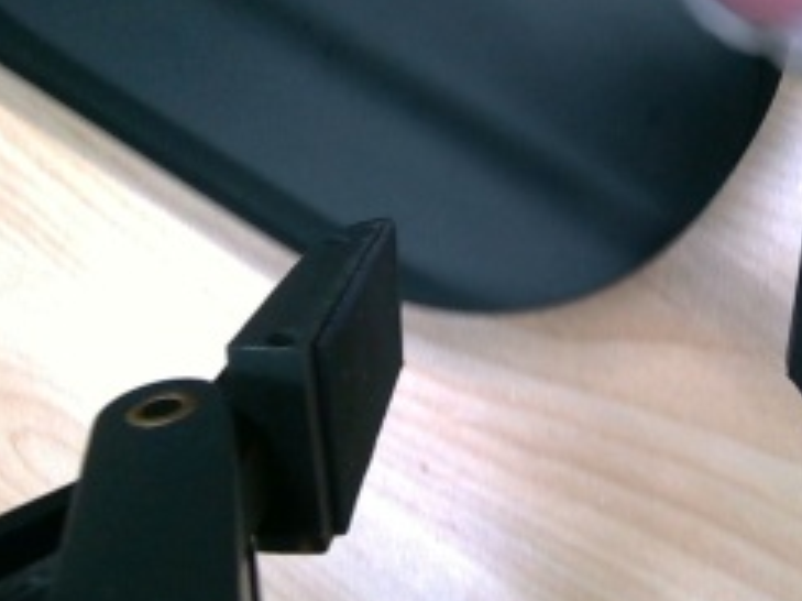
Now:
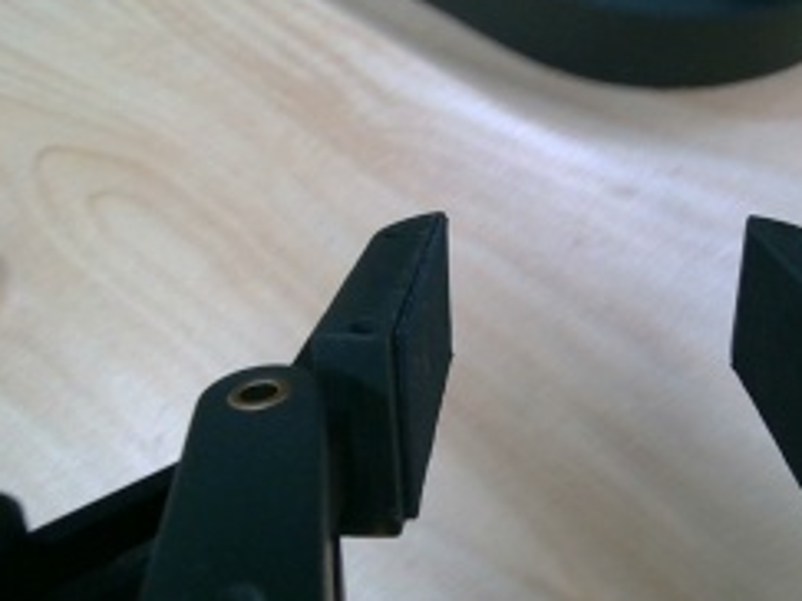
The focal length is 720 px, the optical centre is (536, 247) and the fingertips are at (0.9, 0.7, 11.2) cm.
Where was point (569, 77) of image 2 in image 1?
[412, 307]
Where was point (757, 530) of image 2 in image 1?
out of view
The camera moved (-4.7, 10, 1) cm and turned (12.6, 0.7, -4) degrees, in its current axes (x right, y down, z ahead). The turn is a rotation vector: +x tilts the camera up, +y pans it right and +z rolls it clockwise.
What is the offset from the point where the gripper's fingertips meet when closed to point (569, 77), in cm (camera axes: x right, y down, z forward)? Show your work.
In image 1: (412, 307)
Lens distortion: small
Without the rotation = (412, 307) rotated by (-12.6, -0.7, 4) degrees = (388, 463)
Disparity in y = 463 - 77 = 386 px
Pixels from centre = 463 - 247 = 216 px
Depth = (focal length * move down - pixels from centre * move ahead) / disparity = (720 * 10 - 216 * 1) / 386 = (7200 - 216) / 386 = 6984 / 386 = 18.1 cm
Right of the camera = (x - centre x) * depth / focal length = (569 - 536) * 18.1 / 720 = 0.8 cm
Down from the camera = (y - centre y) * depth / focal length = (77 - 247) * 18.1 / 720 = -4.3 cm
From the fingertips = (right, down, depth) - fingertips = (0.8, -4.3, 18.1) - (0.9, 0.7, 11.2) = (-0.1, -5.0, 6.9) cm
Would the fingertips close on that exact spot? no
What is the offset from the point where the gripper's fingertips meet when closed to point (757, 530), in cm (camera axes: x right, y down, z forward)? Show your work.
In image 1: out of view, so can't triangulate
Estimated depth ≈ 14.3 cm
Right of the camera = (x - centre x) * depth / focal length = (757 - 536) * 14.3 / 720 = 4.4 cm
Down from the camera = (y - centre y) * depth / focal length = (530 - 247) * 14.3 / 720 = 5.6 cm
From the fingertips = (right, down, depth) - fingertips = (4.4, 5.6, 14.3) - (0.9, 0.7, 11.2) = (3.5, 4.9, 3.1) cm
Would the fingertips close on that exact spot? no
